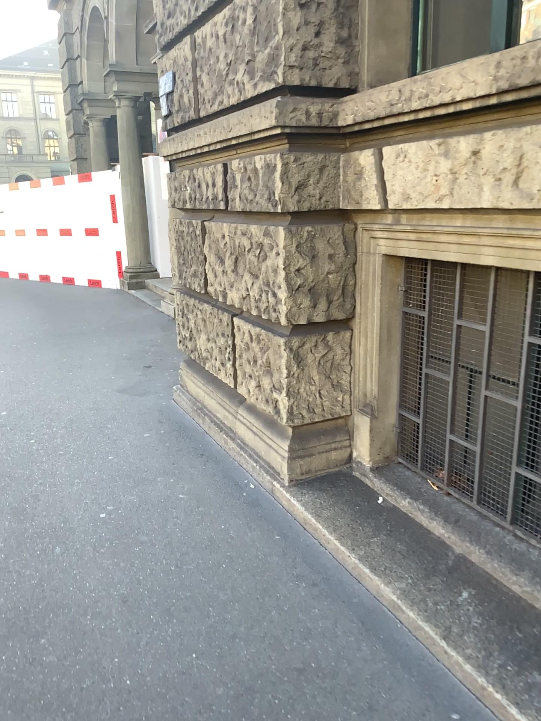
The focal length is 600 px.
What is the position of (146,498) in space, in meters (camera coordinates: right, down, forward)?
(-0.63, 0.74, 3.04)

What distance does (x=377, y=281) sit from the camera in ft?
8.90

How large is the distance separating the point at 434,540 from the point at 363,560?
0.97 ft

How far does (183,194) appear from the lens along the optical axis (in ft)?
12.4

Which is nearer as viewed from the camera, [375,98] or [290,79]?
[375,98]

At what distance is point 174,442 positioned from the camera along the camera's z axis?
12.2ft

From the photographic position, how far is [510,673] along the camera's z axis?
174 centimetres

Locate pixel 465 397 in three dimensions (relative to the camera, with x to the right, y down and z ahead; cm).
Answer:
(80, 18, 243)

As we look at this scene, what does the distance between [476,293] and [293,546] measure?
1.30 m

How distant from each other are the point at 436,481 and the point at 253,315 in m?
1.20

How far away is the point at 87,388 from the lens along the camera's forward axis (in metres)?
4.84

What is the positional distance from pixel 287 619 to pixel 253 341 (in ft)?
4.76

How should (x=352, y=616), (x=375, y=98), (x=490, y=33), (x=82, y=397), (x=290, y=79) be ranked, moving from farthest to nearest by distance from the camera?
(x=82, y=397) → (x=490, y=33) → (x=290, y=79) → (x=375, y=98) → (x=352, y=616)

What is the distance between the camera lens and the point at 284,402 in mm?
2867

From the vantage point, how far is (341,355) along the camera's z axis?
113 inches

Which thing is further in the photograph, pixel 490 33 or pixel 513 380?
pixel 490 33

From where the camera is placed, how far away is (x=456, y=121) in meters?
2.12

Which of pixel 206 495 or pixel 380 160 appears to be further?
pixel 206 495

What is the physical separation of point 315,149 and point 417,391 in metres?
1.21

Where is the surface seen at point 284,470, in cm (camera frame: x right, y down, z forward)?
(8, 59, 296)

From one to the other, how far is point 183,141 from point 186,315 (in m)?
1.13

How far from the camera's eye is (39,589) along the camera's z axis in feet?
7.82

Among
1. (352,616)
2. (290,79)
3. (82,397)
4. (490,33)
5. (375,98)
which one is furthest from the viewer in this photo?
(82,397)
